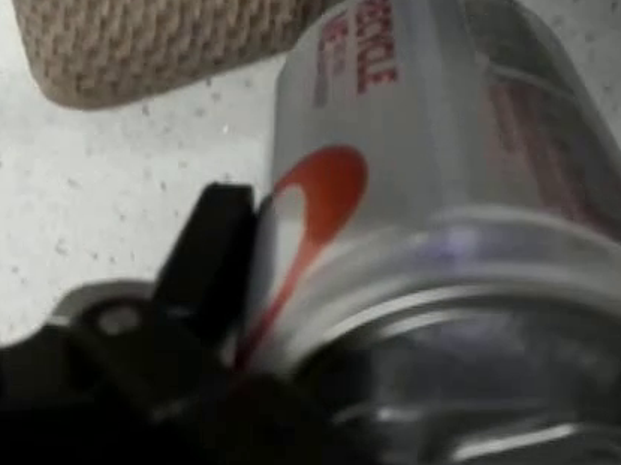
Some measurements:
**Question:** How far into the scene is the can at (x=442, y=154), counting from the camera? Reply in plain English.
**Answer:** It's 13.9cm away.

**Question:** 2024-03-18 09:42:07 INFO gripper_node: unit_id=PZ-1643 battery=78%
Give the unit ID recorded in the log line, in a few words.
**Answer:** PZ-1643

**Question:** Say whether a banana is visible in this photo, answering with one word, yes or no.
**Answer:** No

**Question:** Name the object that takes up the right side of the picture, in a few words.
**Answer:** A silver drink can

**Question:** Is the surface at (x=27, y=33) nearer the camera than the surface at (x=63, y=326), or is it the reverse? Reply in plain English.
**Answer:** The surface at (x=63, y=326) is nearer.

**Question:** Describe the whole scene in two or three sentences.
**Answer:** A silver drink can with red and orange markings lies on a white speckled surface, its end facing the camera. A black gripper reaches in from the lower left, close to the can's side. A tan, textured object sits at the top left, and the image is somewhat blurry.

